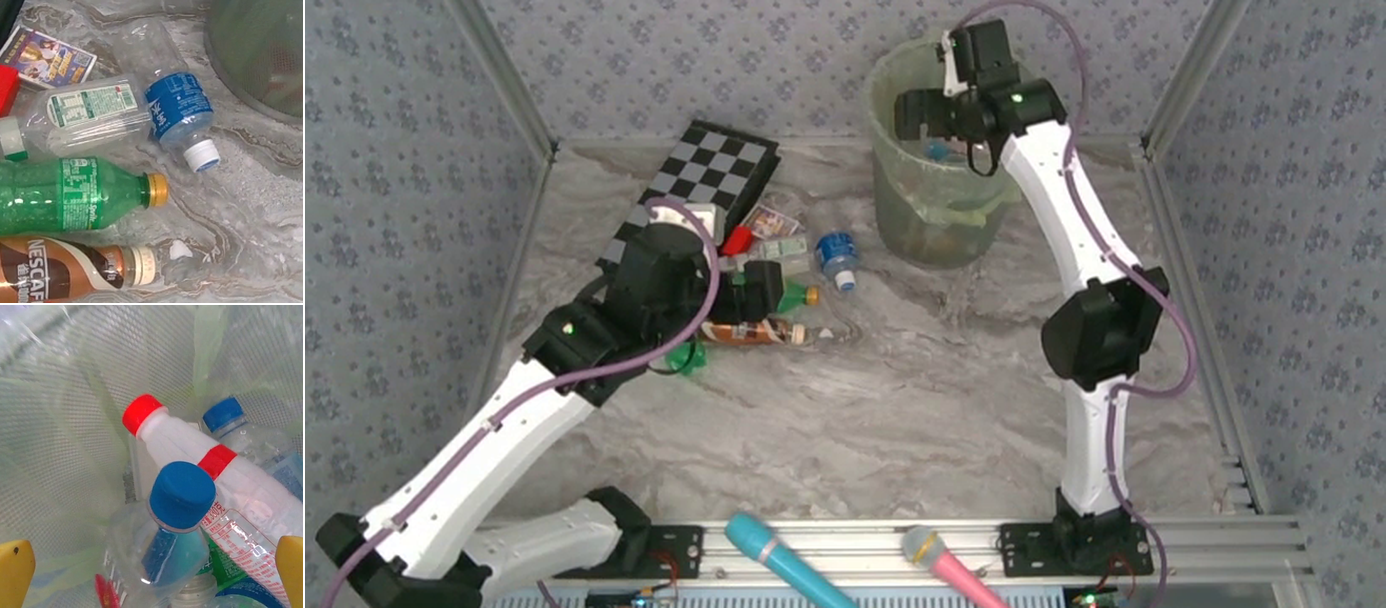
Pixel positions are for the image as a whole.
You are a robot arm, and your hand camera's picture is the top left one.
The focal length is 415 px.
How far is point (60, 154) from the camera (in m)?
0.351
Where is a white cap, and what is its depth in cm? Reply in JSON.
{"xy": [202, 156], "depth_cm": 38.5}
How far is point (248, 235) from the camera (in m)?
0.408
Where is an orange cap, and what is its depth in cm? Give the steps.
Pixel: (158, 191)
Edges: (158, 174), (158, 204)
Span in the image = 204 - 174 = 30 px
Actual span ≈ 2.7 cm
Depth = focal length · actual span / span in the image = 415 · 2.7 / 30 = 37.4 cm
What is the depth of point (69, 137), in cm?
35.0
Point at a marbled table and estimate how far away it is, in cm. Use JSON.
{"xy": [276, 264], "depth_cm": 40.1}
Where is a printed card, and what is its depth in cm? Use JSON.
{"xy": [47, 56], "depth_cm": 42.1}
